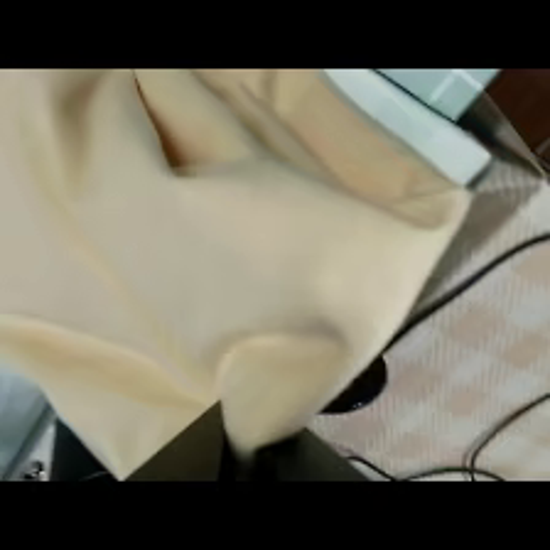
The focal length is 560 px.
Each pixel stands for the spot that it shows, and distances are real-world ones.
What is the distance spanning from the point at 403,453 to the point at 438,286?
0.201 metres

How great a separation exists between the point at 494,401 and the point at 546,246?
170 millimetres

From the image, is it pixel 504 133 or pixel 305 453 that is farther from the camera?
pixel 504 133

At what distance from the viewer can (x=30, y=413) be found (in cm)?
41.9

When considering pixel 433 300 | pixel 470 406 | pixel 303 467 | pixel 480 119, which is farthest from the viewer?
pixel 470 406

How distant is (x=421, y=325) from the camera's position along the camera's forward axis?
0.453 metres

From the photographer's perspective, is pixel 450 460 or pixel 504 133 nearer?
pixel 504 133

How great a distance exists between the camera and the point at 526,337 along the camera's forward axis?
0.487m

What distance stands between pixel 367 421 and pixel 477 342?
118mm

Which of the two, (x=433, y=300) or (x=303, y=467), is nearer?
(x=303, y=467)

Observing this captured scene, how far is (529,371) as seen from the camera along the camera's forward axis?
51.6 cm

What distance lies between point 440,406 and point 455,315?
0.108 metres

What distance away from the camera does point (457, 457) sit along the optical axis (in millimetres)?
578

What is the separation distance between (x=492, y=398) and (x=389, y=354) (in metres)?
0.138

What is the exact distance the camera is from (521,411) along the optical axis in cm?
55.0

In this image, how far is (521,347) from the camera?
493 mm

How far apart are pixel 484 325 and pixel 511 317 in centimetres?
2.3

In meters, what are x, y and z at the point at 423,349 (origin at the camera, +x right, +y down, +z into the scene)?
(0.154, 0.036, 0.470)

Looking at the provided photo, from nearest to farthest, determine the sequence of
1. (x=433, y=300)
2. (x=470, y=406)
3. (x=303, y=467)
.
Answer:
(x=303, y=467)
(x=433, y=300)
(x=470, y=406)

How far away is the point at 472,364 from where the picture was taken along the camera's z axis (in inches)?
19.44

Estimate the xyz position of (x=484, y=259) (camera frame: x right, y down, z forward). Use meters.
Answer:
(0.185, -0.036, 0.425)

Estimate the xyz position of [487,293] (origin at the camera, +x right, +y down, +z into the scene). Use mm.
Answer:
(197, -10, 447)

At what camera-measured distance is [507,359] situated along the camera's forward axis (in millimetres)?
499
